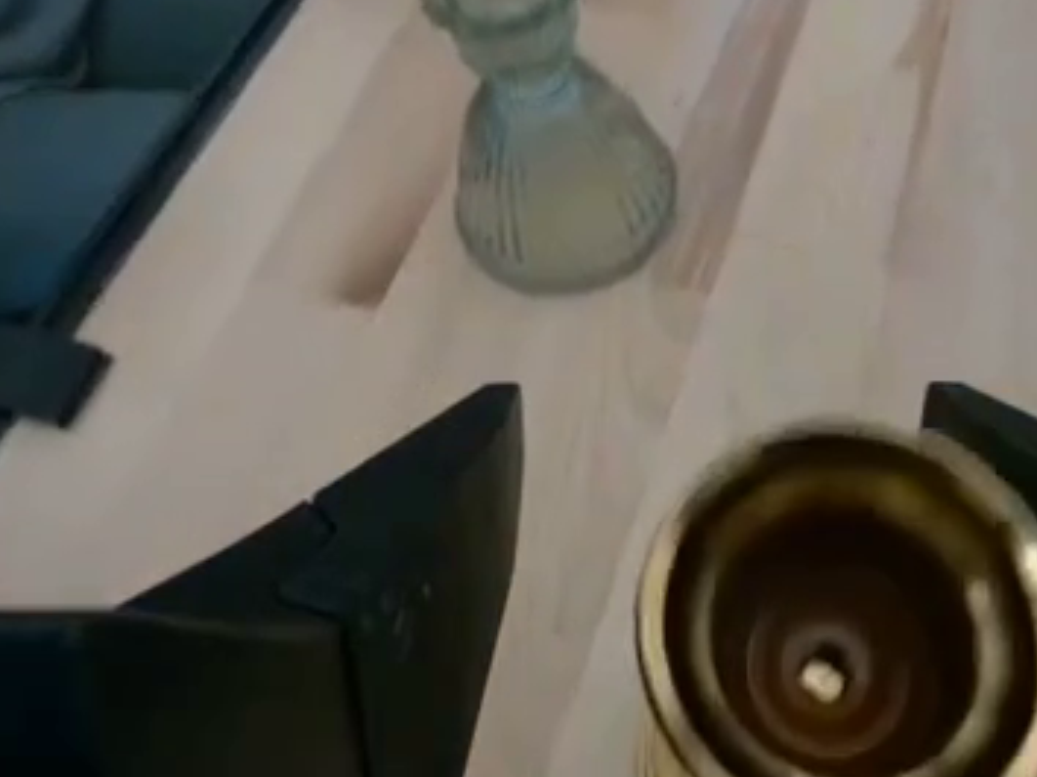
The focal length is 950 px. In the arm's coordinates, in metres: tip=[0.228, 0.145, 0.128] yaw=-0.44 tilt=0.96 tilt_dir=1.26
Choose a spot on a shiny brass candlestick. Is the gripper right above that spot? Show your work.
Shiny brass candlestick: at (850, 608)
Going straight down, the gripper lands at: (772, 658)
Gap right in the image: about 0.012 m
Gap up in the image: about -0.025 m, after correcting for the viewing angle (in raw pixels, the point is above the landing spot)
Image right, in the arm's axes = (cos(yaw), sin(yaw)) = (cos(-0.44), sin(-0.44)) = (0.905, -0.426)
Image up, in the arm's axes = (-sin(yaw), cos(yaw)) = (0.426, 0.905)
Move = gap right * image right + gap up * image up = 0.012 * (0.905, -0.426) + (-0.025) * (0.426, 0.905) = (0.000, -0.028) m
Goal = tip + move = (0.228, 0.145) + (0.000, -0.028) = (0.228, 0.117) m
Length of the move = sqrt(0.000^2 + (-0.028)^2) = 0.028 m
Lined up (within 0.02 m)? 0.028 >= 0.02, so no
